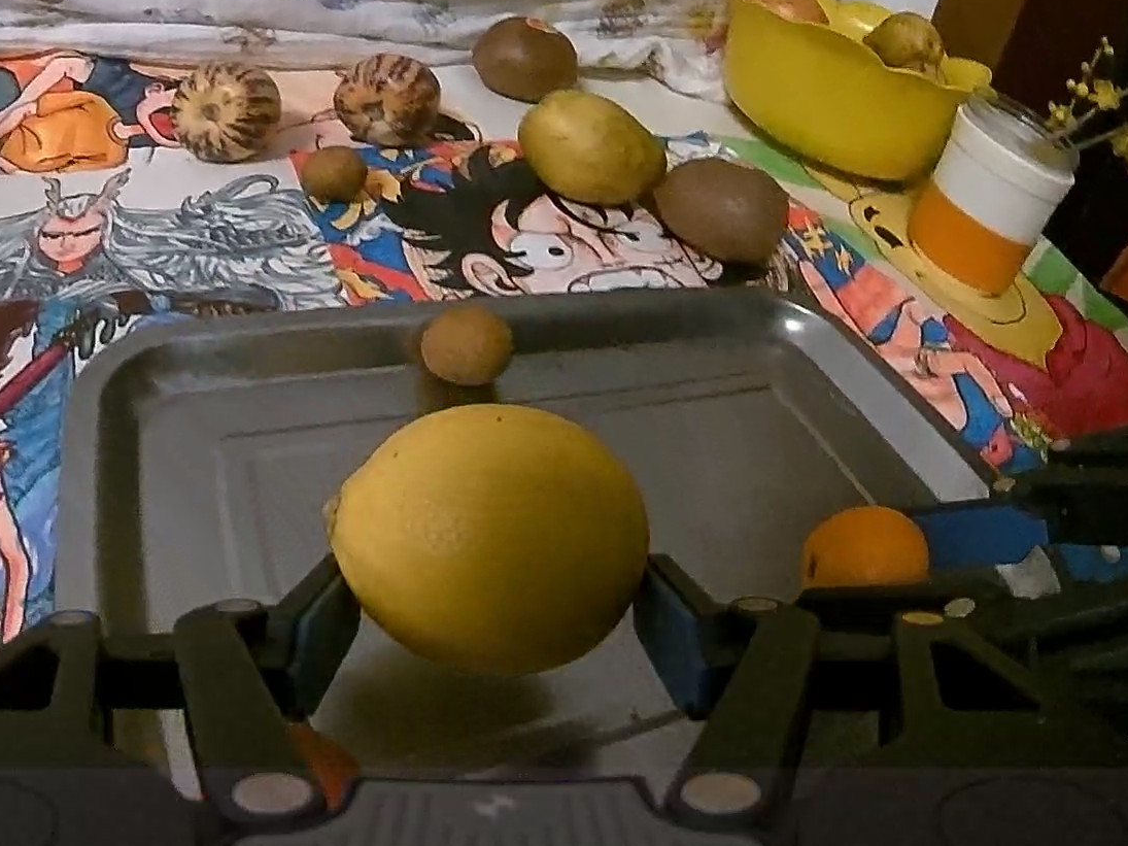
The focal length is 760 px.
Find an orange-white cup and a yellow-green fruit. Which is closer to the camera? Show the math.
Orange-white cup: at (1001, 180), depth: about 34.8 cm
Yellow-green fruit: at (491, 534), depth: about 12.4 cm
Comparison: 12.4 < 34.8
Closer to the camera: yellow-green fruit
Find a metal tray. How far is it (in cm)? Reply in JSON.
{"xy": [749, 417], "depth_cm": 27.6}
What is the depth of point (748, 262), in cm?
34.9
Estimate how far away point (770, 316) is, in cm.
32.1
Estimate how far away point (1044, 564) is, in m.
0.217
